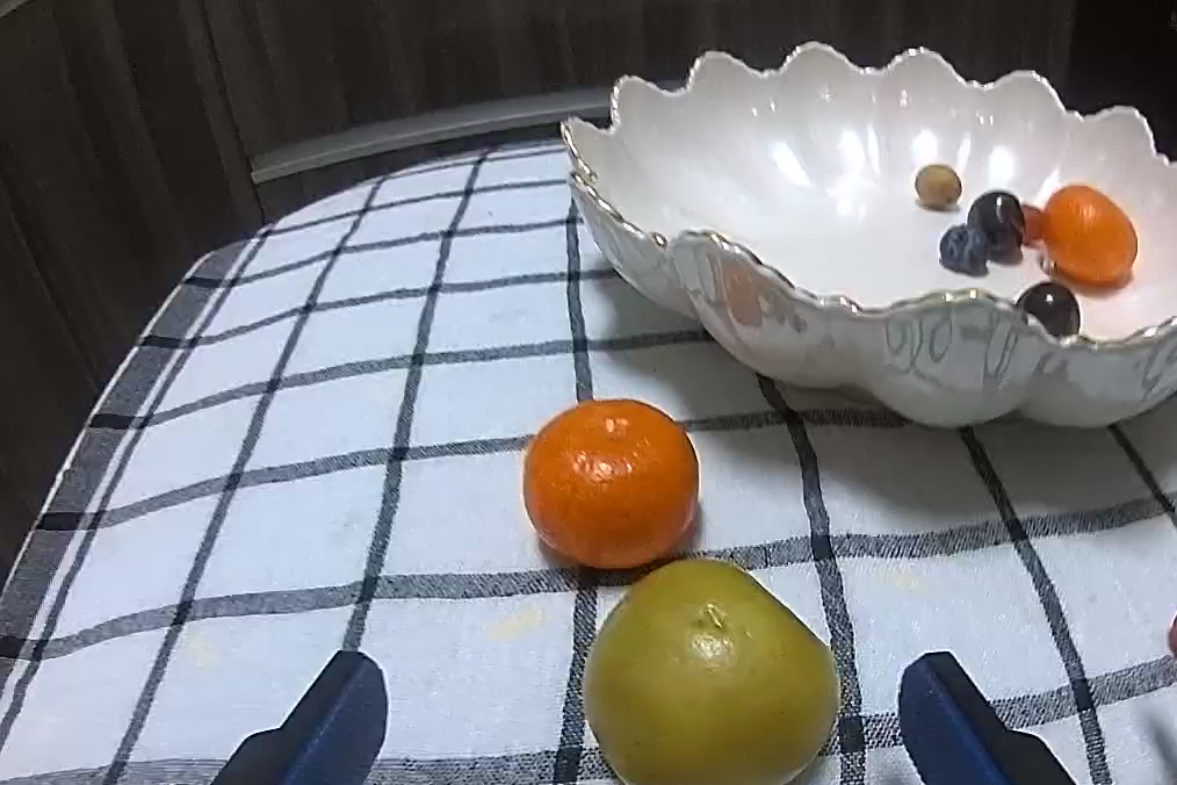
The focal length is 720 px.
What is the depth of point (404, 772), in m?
0.143
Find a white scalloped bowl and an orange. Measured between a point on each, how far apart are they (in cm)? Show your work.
White scalloped bowl: at (750, 201), depth ≈ 31.6 cm
Orange: at (607, 474), depth ≈ 16.7 cm
Offset in the image plane ≈ 13.9 cm
Depth offset = 31.6 − 16.7 = 14.9 cm
Straight-line distance = √(offset in the image plane² + depth offset²) = √(13.9² + 14.9²) = 20.4 cm
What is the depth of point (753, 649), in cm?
11.7
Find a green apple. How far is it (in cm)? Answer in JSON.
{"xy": [710, 693], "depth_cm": 11.3}
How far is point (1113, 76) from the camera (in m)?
0.582
